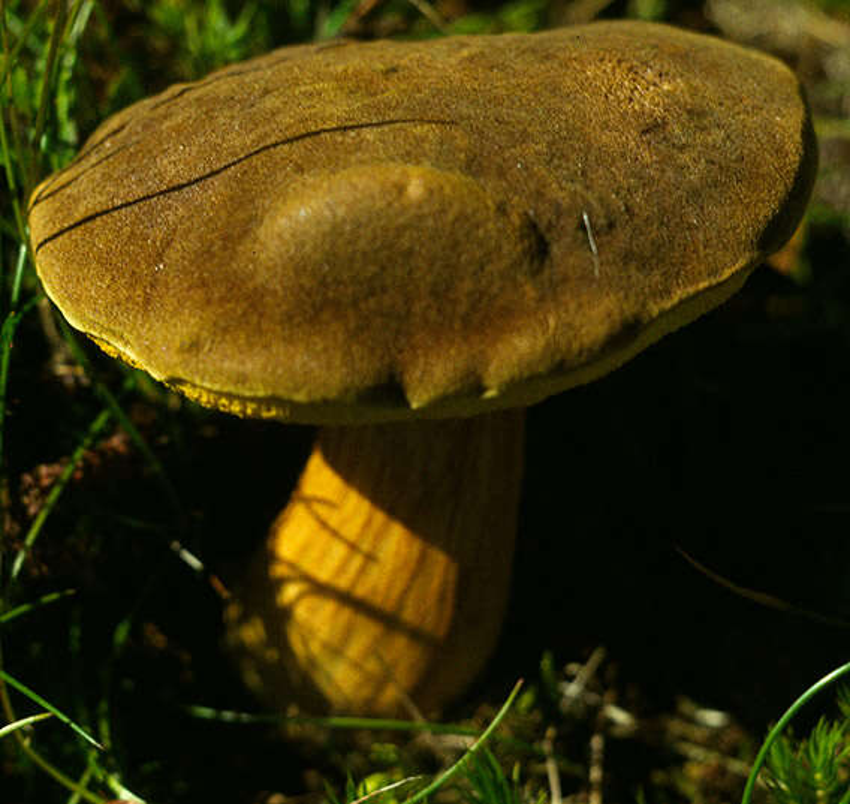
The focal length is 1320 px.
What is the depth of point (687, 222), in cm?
12.8
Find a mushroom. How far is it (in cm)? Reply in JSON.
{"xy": [418, 297], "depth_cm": 12.2}
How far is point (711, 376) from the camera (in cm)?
20.6
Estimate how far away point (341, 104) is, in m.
0.135
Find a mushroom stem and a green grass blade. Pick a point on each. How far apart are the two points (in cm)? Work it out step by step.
Mushroom stem: at (386, 566), depth ≈ 15.9 cm
Green grass blade: at (57, 491), depth ≈ 15.8 cm
Offset in the image plane ≈ 4.1 cm
Depth offset = 15.9 − 15.8 = 0.1 cm
Straight-line distance = √(offset in the image plane² + depth offset²) = √(4.1² + 0.1²) = 4.1 cm
